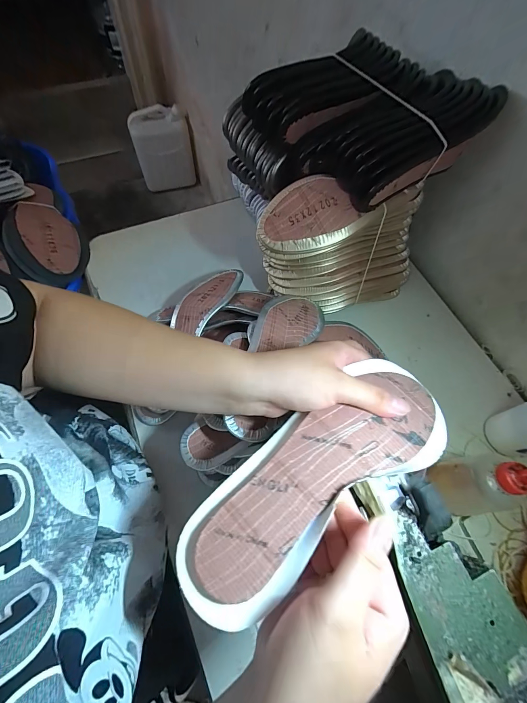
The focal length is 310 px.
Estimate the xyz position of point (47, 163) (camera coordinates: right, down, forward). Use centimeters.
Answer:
(-44.8, -39.0, 64.9)

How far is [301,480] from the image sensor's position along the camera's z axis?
0.730ft

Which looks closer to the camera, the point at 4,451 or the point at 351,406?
the point at 4,451

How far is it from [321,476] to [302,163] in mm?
312

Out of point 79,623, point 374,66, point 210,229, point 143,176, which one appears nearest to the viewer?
point 79,623

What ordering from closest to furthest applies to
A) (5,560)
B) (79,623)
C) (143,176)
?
(5,560)
(79,623)
(143,176)

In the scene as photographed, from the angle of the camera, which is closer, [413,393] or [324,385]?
[324,385]

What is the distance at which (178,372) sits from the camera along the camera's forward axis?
0.869ft

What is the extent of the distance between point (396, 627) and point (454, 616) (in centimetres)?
6.0

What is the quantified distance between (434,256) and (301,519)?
0.471 m

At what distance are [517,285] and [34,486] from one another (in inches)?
21.53

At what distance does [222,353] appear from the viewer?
0.846ft

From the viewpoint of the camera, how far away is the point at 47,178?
2.228 feet

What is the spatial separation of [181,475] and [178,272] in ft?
1.048

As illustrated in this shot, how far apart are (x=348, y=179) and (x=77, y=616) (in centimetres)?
41.0

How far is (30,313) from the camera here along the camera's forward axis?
26.4 centimetres

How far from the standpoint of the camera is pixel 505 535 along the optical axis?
37.8cm

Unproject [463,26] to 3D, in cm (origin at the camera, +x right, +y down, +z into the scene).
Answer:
(22.0, -35.7, 34.4)

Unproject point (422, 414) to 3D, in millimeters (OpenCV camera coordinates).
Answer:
(134, 53, 264)

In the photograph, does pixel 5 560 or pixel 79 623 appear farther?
pixel 79 623

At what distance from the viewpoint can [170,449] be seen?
1.328ft

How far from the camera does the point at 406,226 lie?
1.440ft

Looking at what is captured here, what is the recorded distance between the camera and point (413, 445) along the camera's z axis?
0.241m
